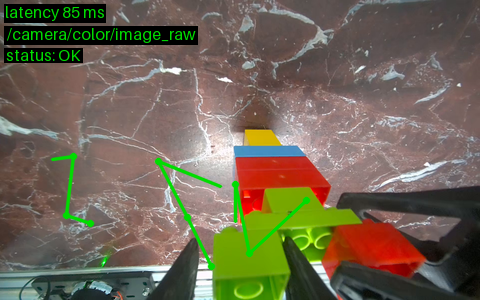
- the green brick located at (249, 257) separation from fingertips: 2 cm
